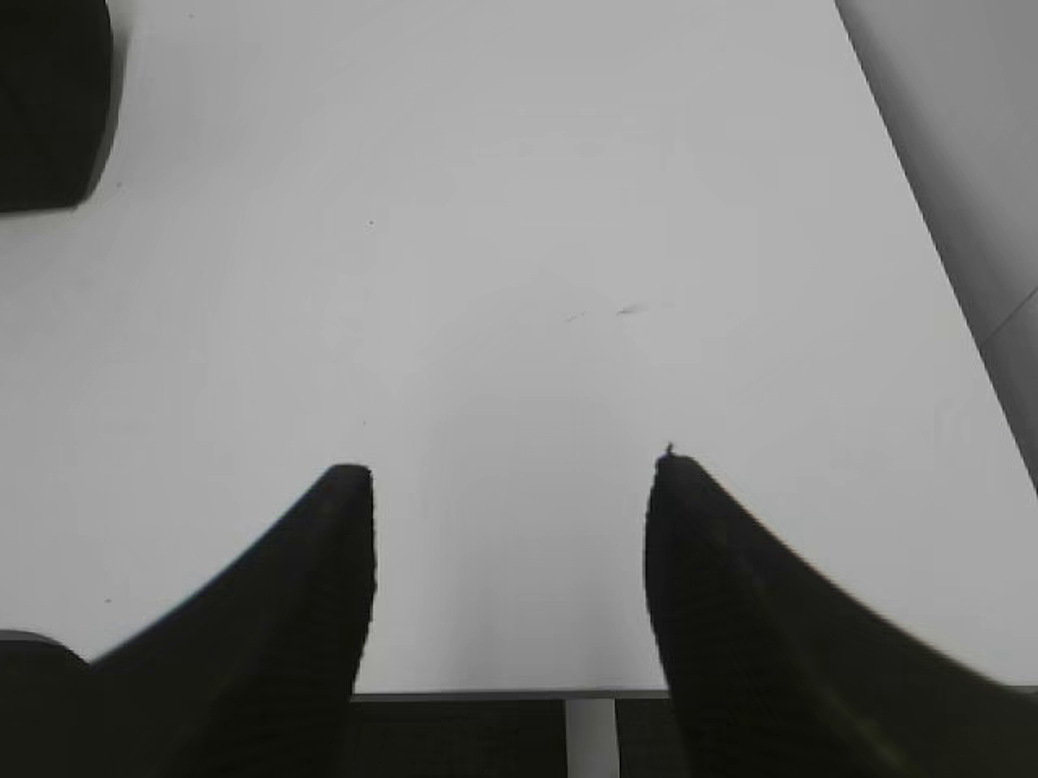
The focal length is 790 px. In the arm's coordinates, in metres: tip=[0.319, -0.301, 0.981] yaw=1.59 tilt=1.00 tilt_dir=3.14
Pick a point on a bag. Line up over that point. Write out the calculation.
Bag: pixel (49, 98)
Going straight down, the gripper lands at: (490, 692)
Offset right in the image ≈ -0.163 m
Offset up in the image ≈ 0.197 m
Image right, in the arm's axes = (cos(yaw), sin(yaw)) = (cos(1.59), sin(1.59)) = (-0.019, 1.000)
Image up, in the arm's axes = (-sin(yaw), cos(yaw)) = (-1.000, -0.019)
Move = offset right × image right + offset up × image up = -0.163 × (-0.019, 1.000) + 0.197 × (-1.000, -0.019) = (-0.194, -0.167) m
Target = tip + move = (0.319, -0.301) + (-0.194, -0.167) = (0.125, -0.468) m
Length of the move = √((-0.194)² + (-0.167)²) = 0.256 m
Lined up before moving (within 0.02 m)? 0.256 ≥ 0.02, so no
